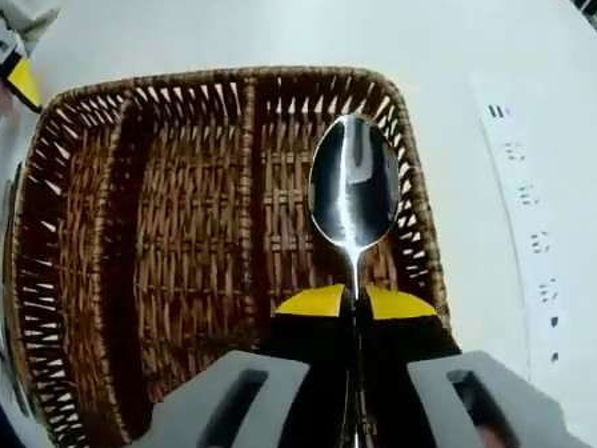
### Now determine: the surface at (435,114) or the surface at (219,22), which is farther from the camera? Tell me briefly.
The surface at (219,22), I'd say.

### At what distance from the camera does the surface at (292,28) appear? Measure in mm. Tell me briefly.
Somewhere near 291 mm.

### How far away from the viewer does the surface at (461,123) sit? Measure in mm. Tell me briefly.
249 mm from the camera.

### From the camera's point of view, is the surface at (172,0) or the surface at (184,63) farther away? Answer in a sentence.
The surface at (172,0) sits farther back.

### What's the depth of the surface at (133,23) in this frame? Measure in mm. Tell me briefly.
About 315 mm.

